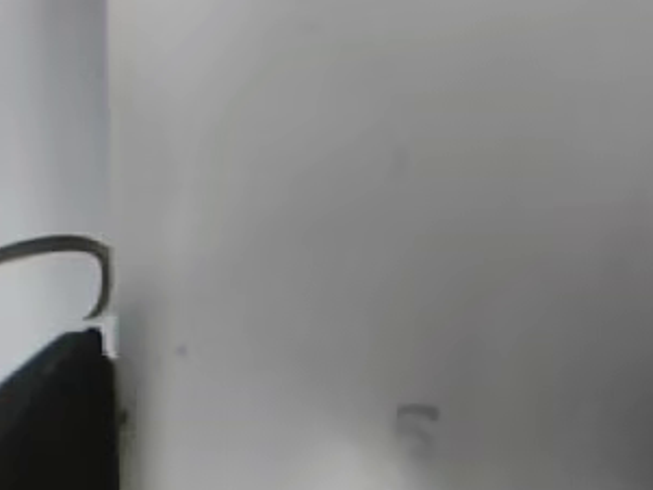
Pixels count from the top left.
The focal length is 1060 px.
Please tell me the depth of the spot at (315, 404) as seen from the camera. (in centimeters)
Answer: 11.0cm
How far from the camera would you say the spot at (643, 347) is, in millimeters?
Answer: 107mm
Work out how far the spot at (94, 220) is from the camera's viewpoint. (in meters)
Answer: 0.145m
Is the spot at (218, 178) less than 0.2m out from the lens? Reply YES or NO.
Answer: YES
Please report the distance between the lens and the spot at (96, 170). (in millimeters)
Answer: 142mm
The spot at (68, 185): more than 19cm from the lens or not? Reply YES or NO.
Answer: NO
